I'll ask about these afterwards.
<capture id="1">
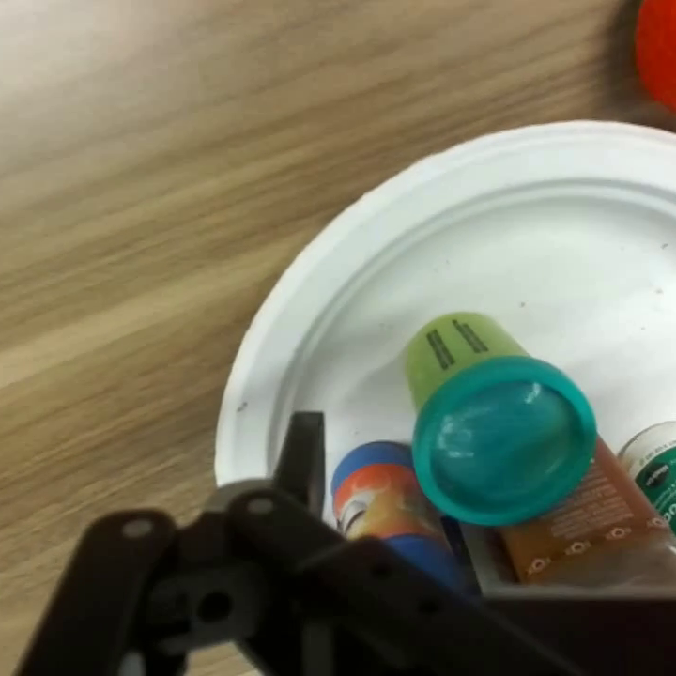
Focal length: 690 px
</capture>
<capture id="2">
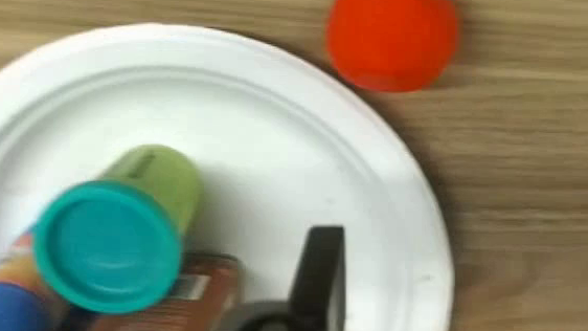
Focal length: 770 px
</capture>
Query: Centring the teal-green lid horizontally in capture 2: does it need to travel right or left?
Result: right
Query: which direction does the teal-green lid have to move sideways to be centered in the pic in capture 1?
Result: left
